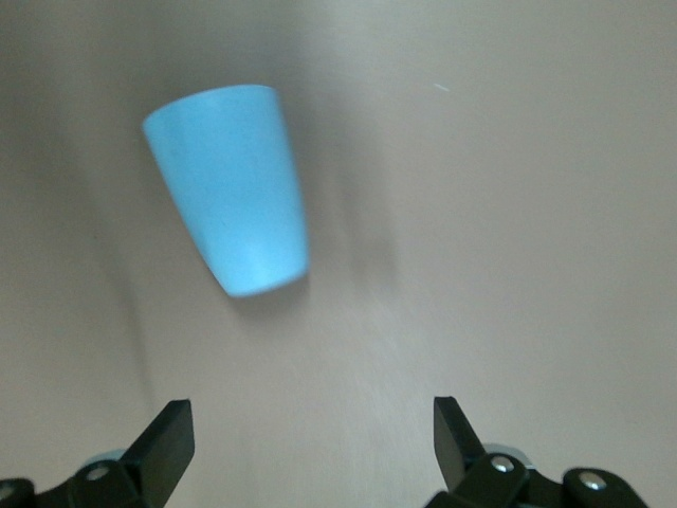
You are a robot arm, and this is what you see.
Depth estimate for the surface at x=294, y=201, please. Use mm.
222 mm
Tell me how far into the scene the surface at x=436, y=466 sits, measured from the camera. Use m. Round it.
0.28 m
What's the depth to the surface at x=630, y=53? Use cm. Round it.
27 cm
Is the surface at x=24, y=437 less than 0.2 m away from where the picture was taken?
no
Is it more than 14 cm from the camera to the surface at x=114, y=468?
no
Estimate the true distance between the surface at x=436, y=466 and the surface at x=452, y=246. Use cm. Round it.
15 cm
